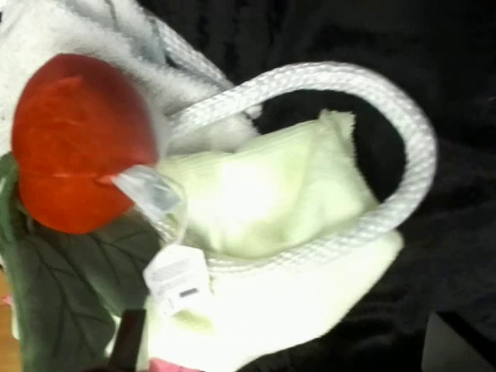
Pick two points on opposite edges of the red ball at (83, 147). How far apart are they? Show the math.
Physical span ~ 7.7 cm
Edge pixels: (69, 54), (96, 228)
Apparent span = sqrt((96 - 69)**2 + (228 - 54)**2) = 176 px
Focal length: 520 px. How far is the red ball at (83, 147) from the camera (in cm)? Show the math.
Depth = focal length * physical span / apparent span = 520 * 7.7 / 176 = 22.8 cm
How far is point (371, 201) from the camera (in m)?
0.271
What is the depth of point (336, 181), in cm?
26.8
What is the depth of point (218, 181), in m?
0.285
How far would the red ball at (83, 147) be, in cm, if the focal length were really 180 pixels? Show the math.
Depth = focal length * physical span / apparent span = 180 * 7.7 / 176 = 7.9 cm
